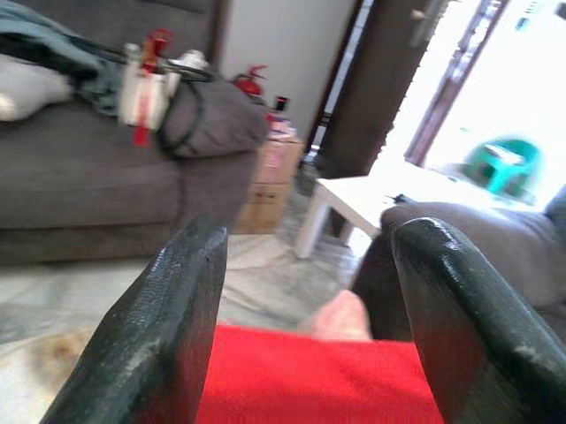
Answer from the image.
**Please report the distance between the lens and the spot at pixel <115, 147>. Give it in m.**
0.879

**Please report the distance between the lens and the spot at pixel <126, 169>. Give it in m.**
0.874

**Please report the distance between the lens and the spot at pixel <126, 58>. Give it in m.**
1.037

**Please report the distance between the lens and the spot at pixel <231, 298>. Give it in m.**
1.144

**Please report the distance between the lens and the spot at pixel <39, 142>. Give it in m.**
0.823

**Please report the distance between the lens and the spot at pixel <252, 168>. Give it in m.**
1.036

